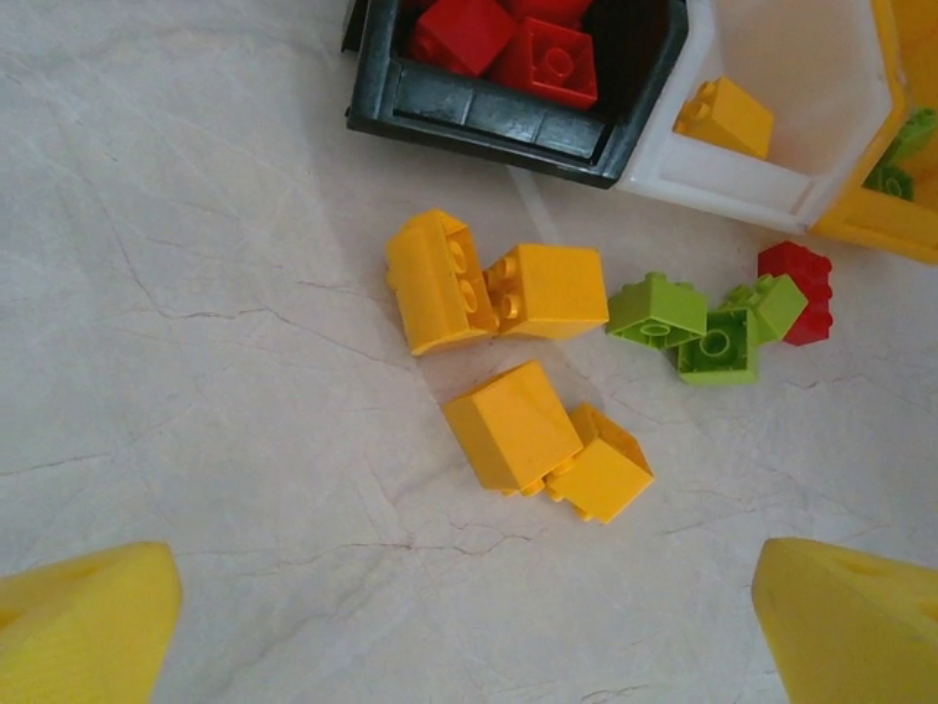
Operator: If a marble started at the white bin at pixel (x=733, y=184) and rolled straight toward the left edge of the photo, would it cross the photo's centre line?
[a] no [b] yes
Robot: [b] yes
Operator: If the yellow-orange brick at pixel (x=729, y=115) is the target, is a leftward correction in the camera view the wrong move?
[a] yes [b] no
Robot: [a] yes
